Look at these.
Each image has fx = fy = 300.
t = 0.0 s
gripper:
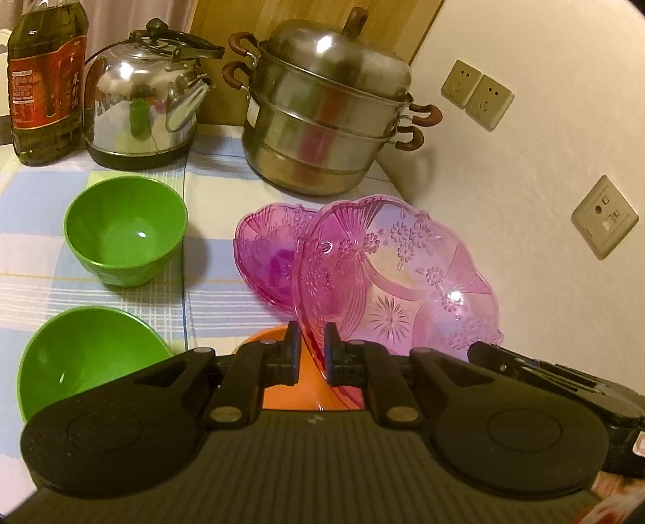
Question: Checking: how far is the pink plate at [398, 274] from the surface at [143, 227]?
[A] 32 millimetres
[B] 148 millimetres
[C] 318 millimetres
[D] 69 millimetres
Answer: [C] 318 millimetres

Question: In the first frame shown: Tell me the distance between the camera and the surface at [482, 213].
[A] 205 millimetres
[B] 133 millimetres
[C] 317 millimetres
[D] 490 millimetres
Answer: [D] 490 millimetres

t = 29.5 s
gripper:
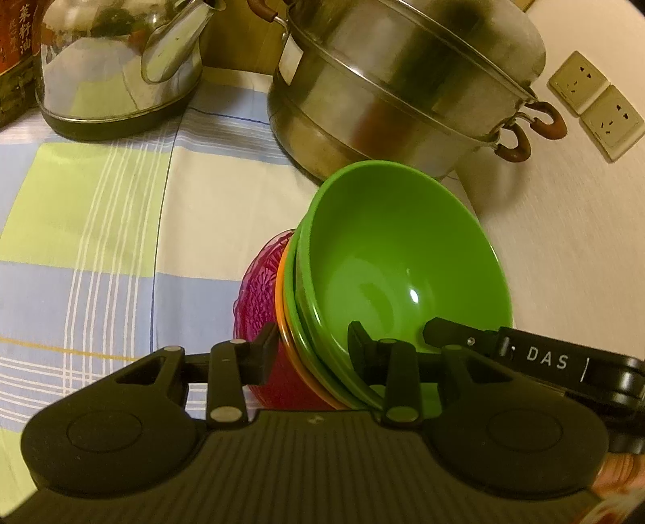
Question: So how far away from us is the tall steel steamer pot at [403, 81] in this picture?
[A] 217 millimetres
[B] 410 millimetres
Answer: [A] 217 millimetres

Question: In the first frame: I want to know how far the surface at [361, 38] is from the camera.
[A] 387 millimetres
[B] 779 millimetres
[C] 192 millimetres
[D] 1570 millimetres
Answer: [A] 387 millimetres

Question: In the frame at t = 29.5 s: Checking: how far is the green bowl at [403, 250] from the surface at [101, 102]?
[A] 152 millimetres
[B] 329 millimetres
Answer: [B] 329 millimetres

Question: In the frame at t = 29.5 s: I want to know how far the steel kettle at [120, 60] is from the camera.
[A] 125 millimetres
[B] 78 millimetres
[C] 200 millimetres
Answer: [C] 200 millimetres

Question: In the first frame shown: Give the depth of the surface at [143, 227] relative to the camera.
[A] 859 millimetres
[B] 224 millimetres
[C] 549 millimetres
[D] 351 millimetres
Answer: [D] 351 millimetres

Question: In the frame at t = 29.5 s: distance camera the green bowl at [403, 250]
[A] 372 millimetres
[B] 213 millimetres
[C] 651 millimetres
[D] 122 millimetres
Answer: [B] 213 millimetres

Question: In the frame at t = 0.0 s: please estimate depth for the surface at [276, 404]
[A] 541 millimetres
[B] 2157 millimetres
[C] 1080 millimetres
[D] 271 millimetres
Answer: [D] 271 millimetres

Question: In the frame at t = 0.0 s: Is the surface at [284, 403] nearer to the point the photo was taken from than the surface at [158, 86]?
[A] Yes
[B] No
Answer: [A] Yes

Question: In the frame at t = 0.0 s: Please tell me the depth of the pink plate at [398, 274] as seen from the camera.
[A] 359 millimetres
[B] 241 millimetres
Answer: [B] 241 millimetres

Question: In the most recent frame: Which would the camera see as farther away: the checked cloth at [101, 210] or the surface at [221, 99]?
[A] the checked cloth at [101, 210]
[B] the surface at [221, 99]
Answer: [B] the surface at [221, 99]

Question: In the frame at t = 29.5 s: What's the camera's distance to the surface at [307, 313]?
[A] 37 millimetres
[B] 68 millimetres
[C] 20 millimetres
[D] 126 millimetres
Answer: [D] 126 millimetres

